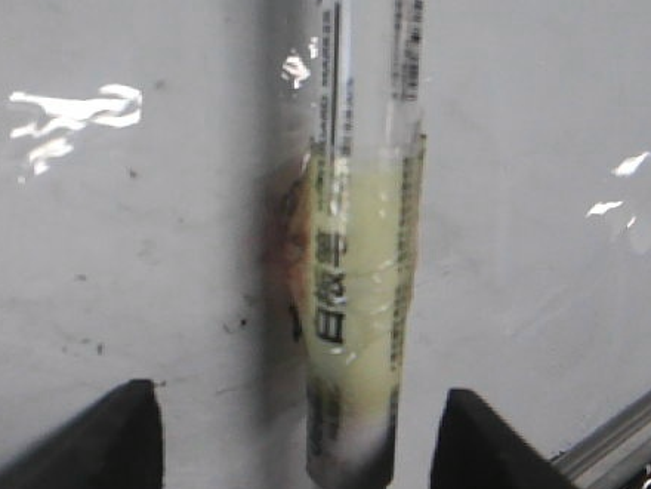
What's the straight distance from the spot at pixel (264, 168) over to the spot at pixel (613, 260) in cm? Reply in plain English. The Euclidean distance from the spot at pixel (264, 168) to the spot at pixel (613, 260) measures 11.7 cm.
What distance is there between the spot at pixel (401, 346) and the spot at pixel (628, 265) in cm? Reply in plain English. A string stretched from the spot at pixel (401, 346) to the spot at pixel (628, 265) would measure 11.6 cm.
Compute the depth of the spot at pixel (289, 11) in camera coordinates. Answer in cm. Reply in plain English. The spot at pixel (289, 11) appears at a camera distance of 11.8 cm.
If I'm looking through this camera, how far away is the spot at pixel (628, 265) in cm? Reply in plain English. From the viewpoint of this photo, the spot at pixel (628, 265) is 20.3 cm away.
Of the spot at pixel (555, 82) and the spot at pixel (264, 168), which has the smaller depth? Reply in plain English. The spot at pixel (555, 82) and the spot at pixel (264, 168) differ in depth, and the closer of them is the spot at pixel (264, 168).
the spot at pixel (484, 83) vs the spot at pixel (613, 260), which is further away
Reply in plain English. Between the spot at pixel (484, 83) and the spot at pixel (613, 260), the greater distance from the camera belongs to the spot at pixel (613, 260).
